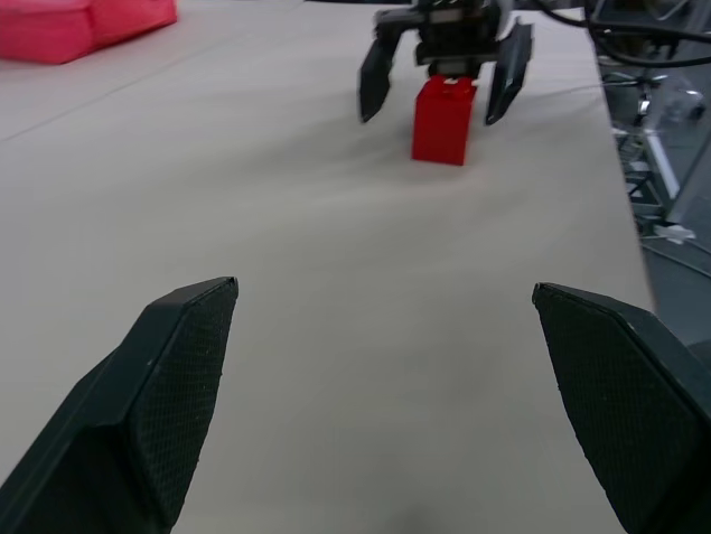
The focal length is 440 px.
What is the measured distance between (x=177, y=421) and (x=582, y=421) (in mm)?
71

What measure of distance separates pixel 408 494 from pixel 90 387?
0.073 meters

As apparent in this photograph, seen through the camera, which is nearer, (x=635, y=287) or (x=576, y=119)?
(x=635, y=287)

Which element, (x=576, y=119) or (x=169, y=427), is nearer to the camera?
(x=169, y=427)

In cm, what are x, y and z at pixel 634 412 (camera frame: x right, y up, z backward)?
(4.3, -2.2, -6.7)

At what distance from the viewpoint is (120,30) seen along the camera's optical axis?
534 mm

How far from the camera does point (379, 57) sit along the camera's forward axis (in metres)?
0.305

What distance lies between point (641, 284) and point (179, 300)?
0.627ft

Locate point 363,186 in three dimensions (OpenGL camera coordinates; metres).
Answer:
(0.005, 0.048, -0.262)

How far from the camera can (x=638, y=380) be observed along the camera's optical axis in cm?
6.7

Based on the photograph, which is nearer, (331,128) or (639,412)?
(639,412)

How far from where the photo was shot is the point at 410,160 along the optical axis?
287 mm

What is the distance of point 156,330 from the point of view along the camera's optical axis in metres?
0.069

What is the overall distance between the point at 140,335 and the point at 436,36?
28.7cm

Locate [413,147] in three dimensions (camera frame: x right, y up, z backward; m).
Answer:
(0.037, 0.077, -0.283)

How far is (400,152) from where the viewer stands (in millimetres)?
295

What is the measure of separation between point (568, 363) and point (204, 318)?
7.1cm

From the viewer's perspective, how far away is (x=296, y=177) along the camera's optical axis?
27.1 cm

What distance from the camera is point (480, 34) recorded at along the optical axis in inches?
11.01

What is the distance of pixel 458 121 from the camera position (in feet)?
0.867

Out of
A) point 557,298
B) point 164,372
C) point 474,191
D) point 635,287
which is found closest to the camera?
point 164,372

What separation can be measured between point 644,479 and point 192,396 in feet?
0.234

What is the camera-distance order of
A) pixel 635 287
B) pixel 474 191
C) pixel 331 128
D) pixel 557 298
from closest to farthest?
1. pixel 557 298
2. pixel 635 287
3. pixel 474 191
4. pixel 331 128
